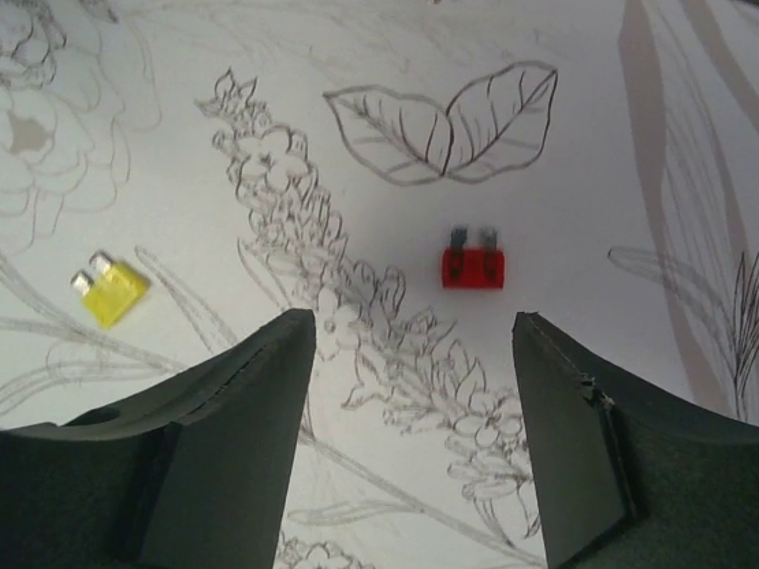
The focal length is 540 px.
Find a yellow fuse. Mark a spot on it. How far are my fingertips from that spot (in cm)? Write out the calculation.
Where the fingertips would meet: pixel (400, 324), depth ≈ 14.9 cm
Yellow fuse: pixel (118, 289), depth ≈ 16.7 cm
Forward = object depth − fingertip depth = 16.7 − 14.9 = 1.8 cm
Right of the fingertips ≈ -8.9 cm
Down from the fingertips ≈ -0.8 cm
Distance = √(forward² + right² + down²) = √(1.8² + (-8.9)² + (-0.8)²) = 9.1 cm
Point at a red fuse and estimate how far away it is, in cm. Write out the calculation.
Location: (467, 268)
Edge pixels: (443, 258), (503, 258)
Apparent span = 503 − 443 = 60 px
Physical span ≈ 1.8 cm
Depth = focal length × physical span / apparent span = 540 × 1.8 / 60 = 16.2 cm
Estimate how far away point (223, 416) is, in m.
0.080
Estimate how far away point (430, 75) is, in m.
0.153
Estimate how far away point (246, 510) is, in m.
0.090
